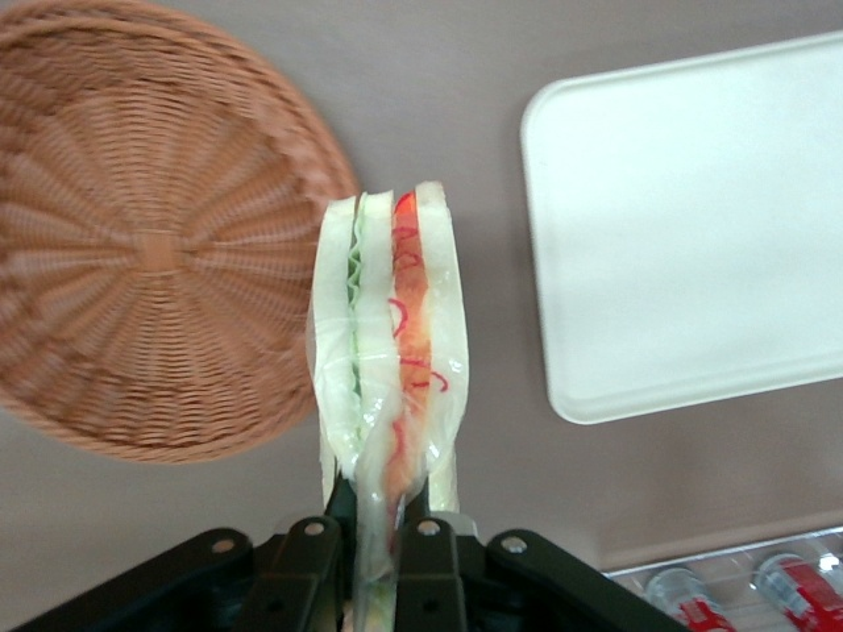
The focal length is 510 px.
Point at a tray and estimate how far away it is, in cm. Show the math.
Location: (698, 224)
Opposite edges: (678, 61), (715, 400)
Size in pixels = sqrt((715 - 678)^2 + (400 - 61)^2) = 341 px
True size: about 27.1 cm
Distance from the camera = focal length * true size / size in pixels = 510 * 27.1 / 341 = 40.5 cm
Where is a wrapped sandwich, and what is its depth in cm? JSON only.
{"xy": [391, 357], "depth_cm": 15.5}
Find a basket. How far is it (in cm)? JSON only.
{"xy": [146, 252], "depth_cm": 36.1}
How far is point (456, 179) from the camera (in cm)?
37.3
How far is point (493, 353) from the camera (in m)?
0.416
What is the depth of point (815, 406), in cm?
44.9
